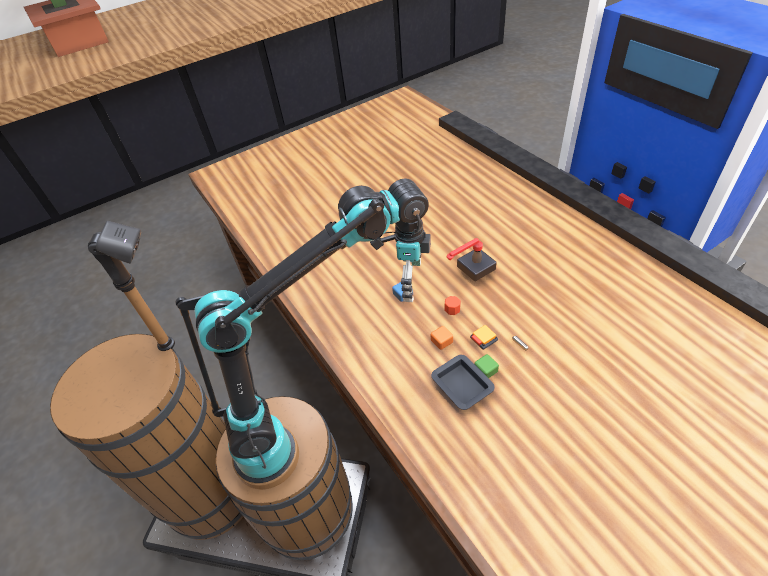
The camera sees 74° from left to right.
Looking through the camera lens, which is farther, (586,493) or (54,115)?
(54,115)

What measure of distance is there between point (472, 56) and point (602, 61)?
3.052m

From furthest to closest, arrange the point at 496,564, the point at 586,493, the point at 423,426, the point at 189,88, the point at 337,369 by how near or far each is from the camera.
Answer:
the point at 189,88 > the point at 337,369 > the point at 423,426 > the point at 586,493 > the point at 496,564

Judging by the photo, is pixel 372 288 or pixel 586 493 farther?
pixel 372 288

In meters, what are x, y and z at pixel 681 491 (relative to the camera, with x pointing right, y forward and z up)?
(0.792, 1.347, -0.542)

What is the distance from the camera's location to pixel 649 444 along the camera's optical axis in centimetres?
144.1

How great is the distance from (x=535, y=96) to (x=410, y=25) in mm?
1272

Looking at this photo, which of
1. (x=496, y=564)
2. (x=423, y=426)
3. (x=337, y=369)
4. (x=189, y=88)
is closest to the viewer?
(x=496, y=564)

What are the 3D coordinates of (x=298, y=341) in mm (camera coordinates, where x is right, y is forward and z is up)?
(-477, 2821, -298)

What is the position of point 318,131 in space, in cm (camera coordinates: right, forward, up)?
(-36.1, 279.1, 86.4)

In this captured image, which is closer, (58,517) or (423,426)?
(423,426)

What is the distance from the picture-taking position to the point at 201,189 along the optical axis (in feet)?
8.225

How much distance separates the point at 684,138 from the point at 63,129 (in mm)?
3723

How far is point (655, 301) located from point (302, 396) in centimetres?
166.4

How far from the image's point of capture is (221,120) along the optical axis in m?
4.020

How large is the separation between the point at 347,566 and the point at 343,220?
56.86 inches

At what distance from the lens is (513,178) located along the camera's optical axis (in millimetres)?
2345

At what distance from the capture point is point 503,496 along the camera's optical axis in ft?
4.522

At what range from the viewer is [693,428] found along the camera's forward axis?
4.794 feet

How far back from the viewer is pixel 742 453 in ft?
4.596

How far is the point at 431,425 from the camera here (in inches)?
60.60

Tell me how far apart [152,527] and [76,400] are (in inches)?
34.30

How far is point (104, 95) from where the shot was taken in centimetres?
346.0
